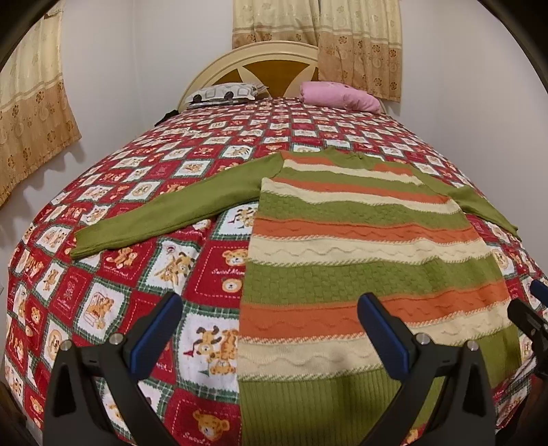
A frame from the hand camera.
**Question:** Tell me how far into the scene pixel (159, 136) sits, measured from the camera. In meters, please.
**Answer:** 0.818

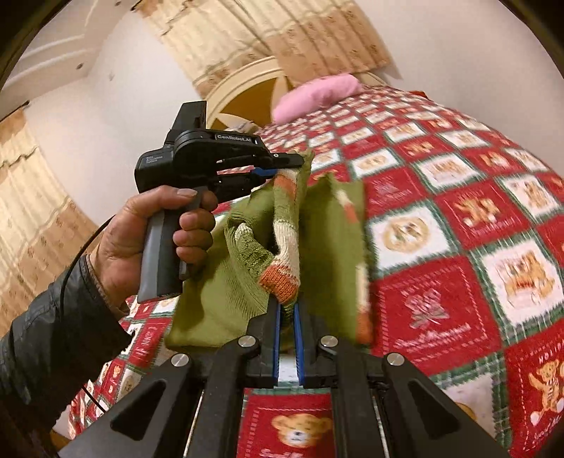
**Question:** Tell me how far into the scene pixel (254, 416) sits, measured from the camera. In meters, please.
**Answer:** 0.124

